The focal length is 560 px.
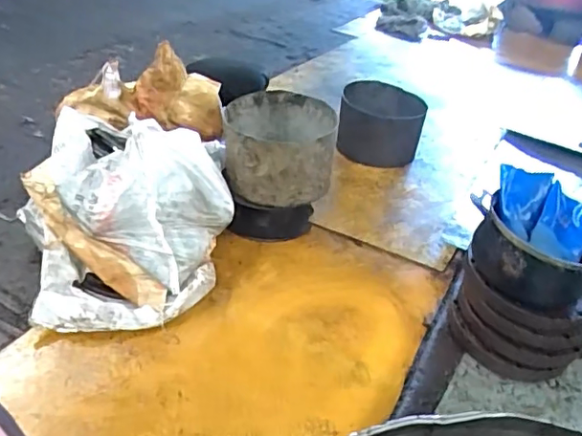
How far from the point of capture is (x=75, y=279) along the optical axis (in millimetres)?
1132

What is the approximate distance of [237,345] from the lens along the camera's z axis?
1.140 m

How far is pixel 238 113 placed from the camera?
1388 millimetres

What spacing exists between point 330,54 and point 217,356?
165.1 cm

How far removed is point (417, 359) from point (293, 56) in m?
1.674

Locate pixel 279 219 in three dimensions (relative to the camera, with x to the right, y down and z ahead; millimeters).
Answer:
(-30, 4, 1395)

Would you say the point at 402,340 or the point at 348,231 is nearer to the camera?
the point at 402,340

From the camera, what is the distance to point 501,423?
0.535 meters

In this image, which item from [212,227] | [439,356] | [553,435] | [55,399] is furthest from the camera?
[212,227]

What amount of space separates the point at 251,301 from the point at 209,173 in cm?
31.7

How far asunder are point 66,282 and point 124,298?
0.119 metres

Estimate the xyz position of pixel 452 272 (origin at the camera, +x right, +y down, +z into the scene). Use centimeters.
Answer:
(39.2, 13.4, 137.0)

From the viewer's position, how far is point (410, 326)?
1191 mm

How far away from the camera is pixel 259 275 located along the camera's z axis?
1320 millimetres

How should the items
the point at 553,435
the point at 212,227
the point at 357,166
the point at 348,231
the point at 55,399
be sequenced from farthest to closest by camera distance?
the point at 357,166 → the point at 348,231 → the point at 212,227 → the point at 55,399 → the point at 553,435

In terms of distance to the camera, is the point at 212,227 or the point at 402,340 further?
the point at 212,227

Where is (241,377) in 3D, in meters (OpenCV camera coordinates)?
(-0.094, 0.304, 1.077)

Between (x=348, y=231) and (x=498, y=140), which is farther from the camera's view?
(x=498, y=140)

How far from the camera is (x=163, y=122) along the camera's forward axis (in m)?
1.321

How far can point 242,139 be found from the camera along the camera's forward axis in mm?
1271

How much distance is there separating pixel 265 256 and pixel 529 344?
0.620 metres

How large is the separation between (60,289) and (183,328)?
9.83 inches

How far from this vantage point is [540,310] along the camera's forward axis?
1.002m
